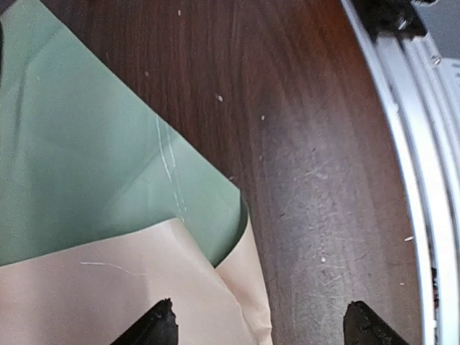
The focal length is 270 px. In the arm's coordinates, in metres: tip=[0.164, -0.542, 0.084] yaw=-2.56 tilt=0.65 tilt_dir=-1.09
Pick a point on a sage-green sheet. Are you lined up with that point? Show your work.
Sage-green sheet: pixel (90, 168)
Where the gripper would land if it went straight down: (251, 287)
Gap right in the picture ≈ -0.111 m
Gap up in the picture ≈ 0.070 m
Picture right, in the arm's axes = (cos(yaw), sin(yaw)) = (cos(-2.56), sin(-2.56)) = (-0.836, -0.549)
Picture up, in the arm's axes = (-sin(yaw), cos(yaw)) = (0.549, -0.836)
Move = gap right × picture right + gap up × picture up = -0.111 × (-0.836, -0.549) + 0.070 × (0.549, -0.836) = (0.131, 0.002) m
Goal = tip + move = (0.164, -0.542) + (0.131, 0.002) = (0.295, -0.540) m
Distance to move = √(0.131² + 0.002²) = 0.131 m
Lined up (within 0.02 m)? 0.131 ≥ 0.02, so no
